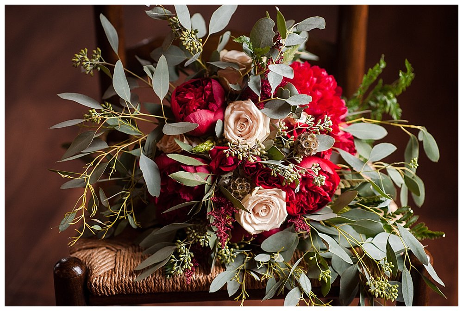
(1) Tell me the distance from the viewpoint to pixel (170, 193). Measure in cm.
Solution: Roughly 74.4 cm.
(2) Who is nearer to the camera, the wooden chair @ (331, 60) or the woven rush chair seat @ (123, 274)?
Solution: The woven rush chair seat.
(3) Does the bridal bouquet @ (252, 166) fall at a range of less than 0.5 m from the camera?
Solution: No.
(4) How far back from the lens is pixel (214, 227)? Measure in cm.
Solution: Roughly 73.8 cm.
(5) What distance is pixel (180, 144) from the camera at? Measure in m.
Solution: Roughly 0.731 m.
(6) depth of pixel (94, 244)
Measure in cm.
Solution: Roughly 80.5 cm.
